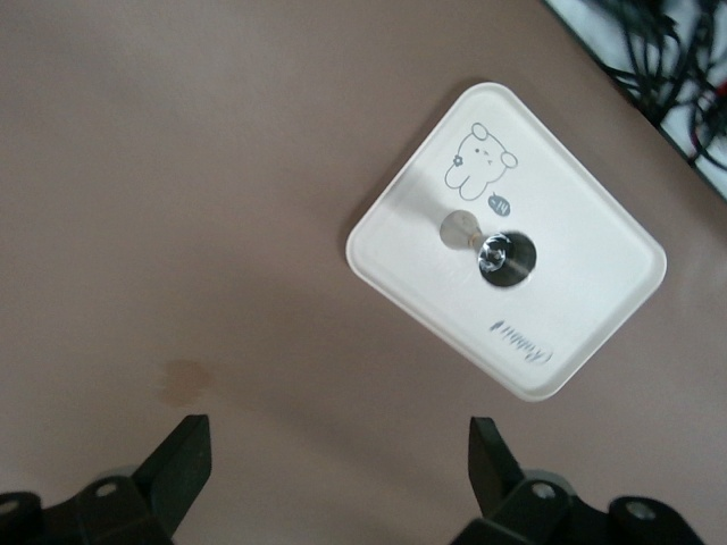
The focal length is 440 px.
Operator: Of the two, the tray at column 591, row 329 and the surface at column 173, row 221, which one is farther back?
Robot: The tray at column 591, row 329
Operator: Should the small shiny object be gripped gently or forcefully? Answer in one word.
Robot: Gently
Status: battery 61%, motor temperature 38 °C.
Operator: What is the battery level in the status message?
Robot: The battery level is 61%.
Operator: Report the depth value at the surface at column 44, row 296. Answer in inches.
Robot: 16.2 inches
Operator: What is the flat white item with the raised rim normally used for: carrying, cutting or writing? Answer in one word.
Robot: Carrying
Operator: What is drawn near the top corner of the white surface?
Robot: A cute cartoon animal outline
